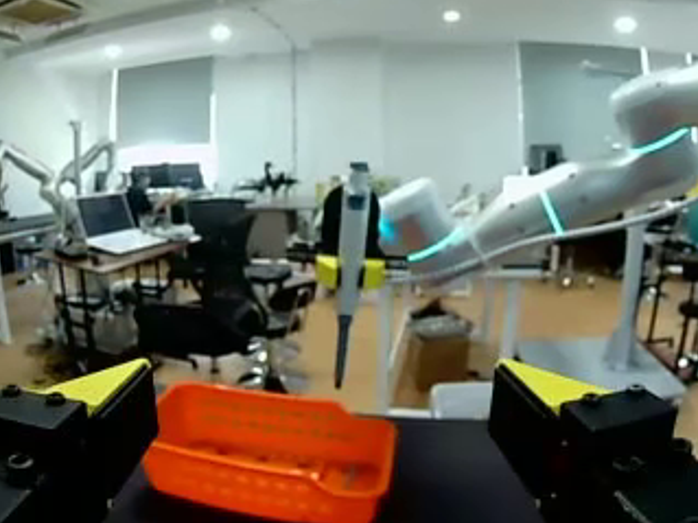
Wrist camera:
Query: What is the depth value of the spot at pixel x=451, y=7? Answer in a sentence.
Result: The camera is separated from the spot at pixel x=451, y=7 by 11.8 feet.
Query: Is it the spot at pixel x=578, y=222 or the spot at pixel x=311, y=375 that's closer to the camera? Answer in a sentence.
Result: Out of the spot at pixel x=578, y=222 and the spot at pixel x=311, y=375, closest to the camera is the spot at pixel x=578, y=222.
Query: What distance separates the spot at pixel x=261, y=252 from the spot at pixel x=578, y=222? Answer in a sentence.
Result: In the real scene, the spot at pixel x=261, y=252 and the spot at pixel x=578, y=222 are separated by 12.3 feet, point to point.
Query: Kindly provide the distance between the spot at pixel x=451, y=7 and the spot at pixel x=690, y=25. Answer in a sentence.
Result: A straight line from the spot at pixel x=451, y=7 to the spot at pixel x=690, y=25 would be 8.3 feet long.
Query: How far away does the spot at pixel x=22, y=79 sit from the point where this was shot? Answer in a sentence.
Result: The distance from the camera to the spot at pixel x=22, y=79 comes out to 13.6 feet.
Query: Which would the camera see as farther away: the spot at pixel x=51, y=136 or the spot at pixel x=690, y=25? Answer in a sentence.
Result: Measured from the camera, the farther of the spot at pixel x=51, y=136 and the spot at pixel x=690, y=25 is the spot at pixel x=51, y=136.
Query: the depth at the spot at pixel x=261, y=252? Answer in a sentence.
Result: The spot at pixel x=261, y=252 lies at roughly 13.7 feet from the camera.
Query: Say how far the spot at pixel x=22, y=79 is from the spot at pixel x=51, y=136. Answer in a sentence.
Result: The direct distance between the spot at pixel x=22, y=79 and the spot at pixel x=51, y=136 works out to 2.7 feet.
